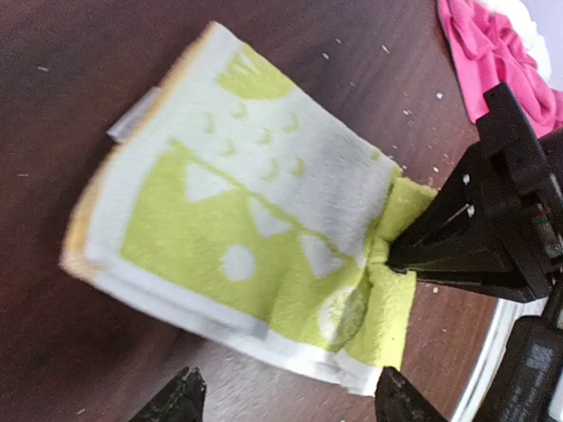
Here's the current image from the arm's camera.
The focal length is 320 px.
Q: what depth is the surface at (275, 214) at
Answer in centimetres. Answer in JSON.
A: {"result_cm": 15.7}
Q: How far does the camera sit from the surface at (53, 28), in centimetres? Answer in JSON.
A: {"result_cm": 11.8}
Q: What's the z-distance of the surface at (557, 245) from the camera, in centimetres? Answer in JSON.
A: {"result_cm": 8.9}
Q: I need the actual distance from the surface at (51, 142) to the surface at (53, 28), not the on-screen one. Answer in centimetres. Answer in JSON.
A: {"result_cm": 6.5}
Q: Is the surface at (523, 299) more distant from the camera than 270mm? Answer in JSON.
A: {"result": false}
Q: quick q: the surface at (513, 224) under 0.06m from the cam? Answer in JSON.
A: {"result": false}
